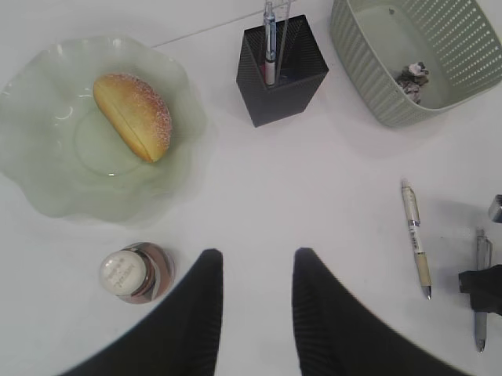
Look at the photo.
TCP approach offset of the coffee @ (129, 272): 5.4in
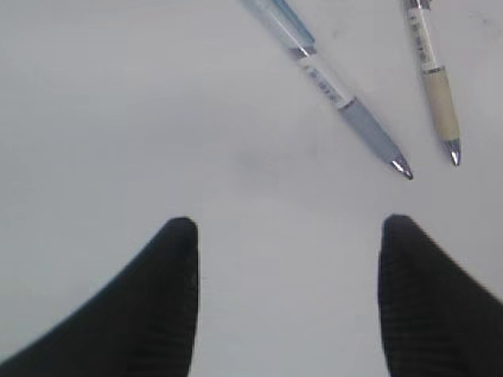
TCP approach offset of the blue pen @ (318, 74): 7.3in
